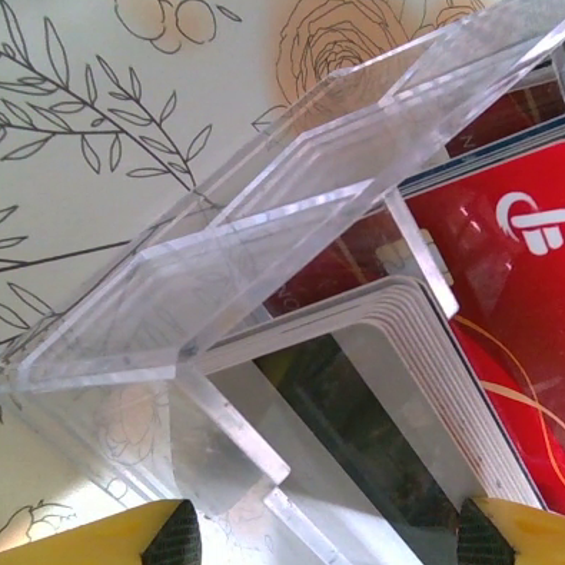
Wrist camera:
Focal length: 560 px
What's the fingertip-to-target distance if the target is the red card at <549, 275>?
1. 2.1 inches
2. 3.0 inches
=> 1
